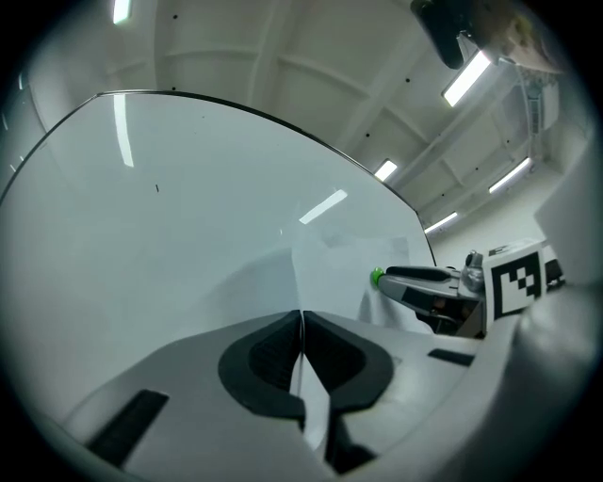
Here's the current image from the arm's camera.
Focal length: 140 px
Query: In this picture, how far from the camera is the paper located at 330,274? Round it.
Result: Approximately 0.16 m.
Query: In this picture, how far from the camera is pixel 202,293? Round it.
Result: Approximately 0.10 m.
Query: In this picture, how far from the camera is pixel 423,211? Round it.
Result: Approximately 3.25 m.
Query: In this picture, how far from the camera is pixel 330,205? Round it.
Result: Approximately 0.22 m.
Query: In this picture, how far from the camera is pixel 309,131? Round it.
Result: Approximately 2.07 m.
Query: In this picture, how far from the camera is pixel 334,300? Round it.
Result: Approximately 0.15 m.
